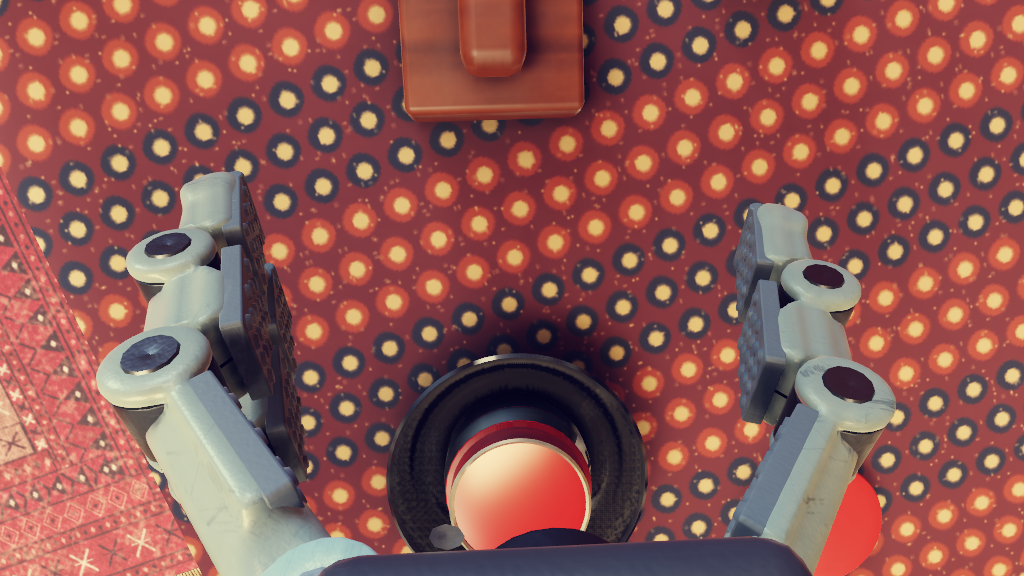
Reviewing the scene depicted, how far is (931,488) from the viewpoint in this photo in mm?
352

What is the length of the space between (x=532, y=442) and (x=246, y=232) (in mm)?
193

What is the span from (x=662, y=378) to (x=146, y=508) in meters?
1.167

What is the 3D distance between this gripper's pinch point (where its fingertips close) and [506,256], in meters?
0.178

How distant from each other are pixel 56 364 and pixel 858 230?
50.64 inches

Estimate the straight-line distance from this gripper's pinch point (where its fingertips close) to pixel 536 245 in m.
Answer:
0.178

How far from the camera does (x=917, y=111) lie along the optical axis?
31.9cm

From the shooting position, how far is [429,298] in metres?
0.325

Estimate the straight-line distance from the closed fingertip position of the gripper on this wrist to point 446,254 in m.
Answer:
0.180

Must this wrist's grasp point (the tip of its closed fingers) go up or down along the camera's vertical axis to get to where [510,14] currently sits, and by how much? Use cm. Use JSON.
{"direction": "up", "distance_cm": 10.7}

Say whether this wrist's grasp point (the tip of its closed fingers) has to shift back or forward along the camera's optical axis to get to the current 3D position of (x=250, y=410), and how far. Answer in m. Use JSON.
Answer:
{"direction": "back", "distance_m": 0.037}

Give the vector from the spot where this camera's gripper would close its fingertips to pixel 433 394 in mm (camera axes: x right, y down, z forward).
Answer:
(-40, 68, 154)

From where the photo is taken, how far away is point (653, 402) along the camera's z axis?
33.8 centimetres

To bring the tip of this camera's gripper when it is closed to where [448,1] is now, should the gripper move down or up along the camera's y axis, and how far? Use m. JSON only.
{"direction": "up", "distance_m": 0.126}

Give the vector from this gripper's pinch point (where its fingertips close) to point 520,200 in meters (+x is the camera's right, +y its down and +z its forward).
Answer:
(0.006, -0.037, 0.173)

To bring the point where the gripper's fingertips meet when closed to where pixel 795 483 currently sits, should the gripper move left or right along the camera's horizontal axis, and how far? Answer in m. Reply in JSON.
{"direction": "right", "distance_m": 0.041}

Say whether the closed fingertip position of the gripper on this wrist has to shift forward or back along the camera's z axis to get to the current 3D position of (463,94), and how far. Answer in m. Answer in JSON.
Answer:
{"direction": "forward", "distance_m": 0.136}

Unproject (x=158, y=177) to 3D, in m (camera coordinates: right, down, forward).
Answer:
(-0.192, -0.060, 0.311)

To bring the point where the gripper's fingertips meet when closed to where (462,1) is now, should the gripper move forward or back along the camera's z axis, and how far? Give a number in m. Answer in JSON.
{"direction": "forward", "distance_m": 0.103}

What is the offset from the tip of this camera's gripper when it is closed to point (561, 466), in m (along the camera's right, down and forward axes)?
(0.025, 0.099, 0.134)
